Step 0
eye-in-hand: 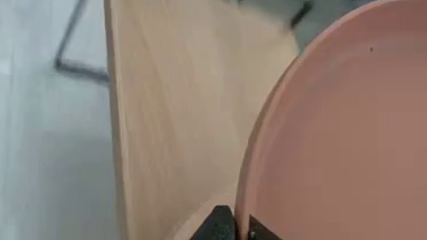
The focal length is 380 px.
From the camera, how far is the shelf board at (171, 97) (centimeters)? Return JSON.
{"value_cm": 23.6}
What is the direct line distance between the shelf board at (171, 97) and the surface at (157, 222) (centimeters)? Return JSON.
{"value_cm": 8.5}
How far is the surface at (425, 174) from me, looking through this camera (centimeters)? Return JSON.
{"value_cm": 15.1}
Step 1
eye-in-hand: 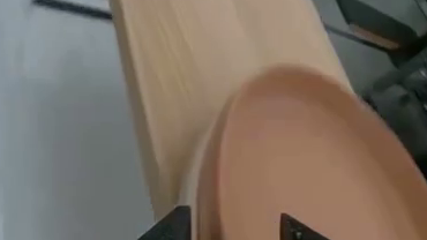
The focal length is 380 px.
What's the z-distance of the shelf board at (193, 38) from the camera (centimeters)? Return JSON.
{"value_cm": 19.8}
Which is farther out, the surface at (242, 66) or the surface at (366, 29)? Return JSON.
{"value": "surface at (366, 29)"}
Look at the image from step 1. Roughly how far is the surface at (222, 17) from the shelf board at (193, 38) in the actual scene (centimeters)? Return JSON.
{"value_cm": 3.3}
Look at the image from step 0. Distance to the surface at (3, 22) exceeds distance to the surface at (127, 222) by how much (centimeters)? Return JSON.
{"value_cm": 18.8}
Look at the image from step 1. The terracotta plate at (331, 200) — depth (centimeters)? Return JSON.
{"value_cm": 19.5}
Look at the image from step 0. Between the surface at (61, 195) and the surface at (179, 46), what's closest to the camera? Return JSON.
{"value": "surface at (179, 46)"}
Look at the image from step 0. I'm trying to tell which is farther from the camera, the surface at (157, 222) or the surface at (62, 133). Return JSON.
{"value": "surface at (62, 133)"}
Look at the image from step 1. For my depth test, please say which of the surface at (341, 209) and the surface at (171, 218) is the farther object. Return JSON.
{"value": "surface at (341, 209)"}
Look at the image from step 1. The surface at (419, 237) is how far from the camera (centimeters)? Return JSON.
{"value_cm": 21.4}
